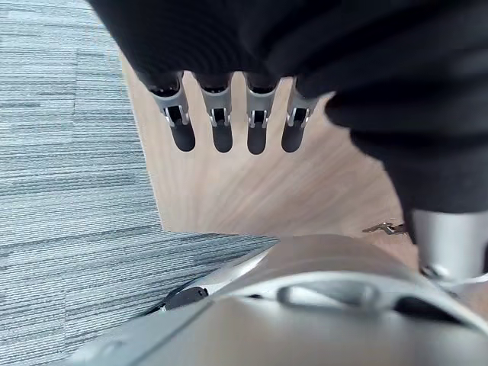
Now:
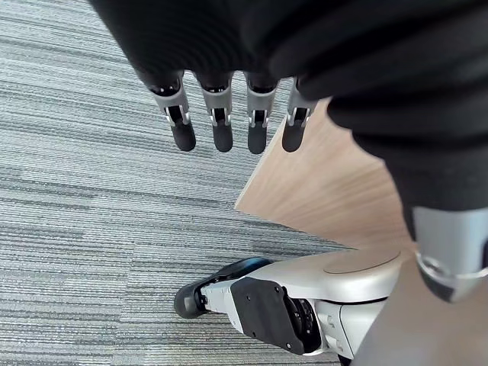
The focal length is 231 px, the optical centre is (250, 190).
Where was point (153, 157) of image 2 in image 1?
[69, 197]
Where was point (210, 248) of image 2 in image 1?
[149, 275]
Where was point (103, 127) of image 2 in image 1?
[7, 179]
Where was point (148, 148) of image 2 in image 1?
[61, 189]
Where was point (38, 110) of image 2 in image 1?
out of view
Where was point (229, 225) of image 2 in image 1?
[165, 246]
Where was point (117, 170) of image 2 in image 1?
[31, 220]
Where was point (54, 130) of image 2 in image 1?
out of view
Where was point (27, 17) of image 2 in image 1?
out of view
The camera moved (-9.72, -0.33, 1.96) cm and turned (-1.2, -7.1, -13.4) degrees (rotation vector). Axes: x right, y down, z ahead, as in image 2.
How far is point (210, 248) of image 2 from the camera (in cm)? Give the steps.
In image 1: (149, 275)
Lens distortion: small
With the camera's turn undone = (149, 275) rotated by (1.2, 7.1, 13.4) degrees = (167, 245)
Shift in x = 167 - 210 = -43 px
Pixels from centre = 167 - 250 = -83 px
Depth = (focal length × move right - pixels from centre × move ahead) / shift = (231 × (-9.72) - (-83) × 1.96) / (-43) = (-2245.32 - (-162.68)) / (-43) = -2082.64 / (-43) = 48.4 cm
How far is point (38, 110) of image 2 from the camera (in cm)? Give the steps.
In image 1: out of view, so can't triangulate
Depth by eye ≈ 50.1 cm
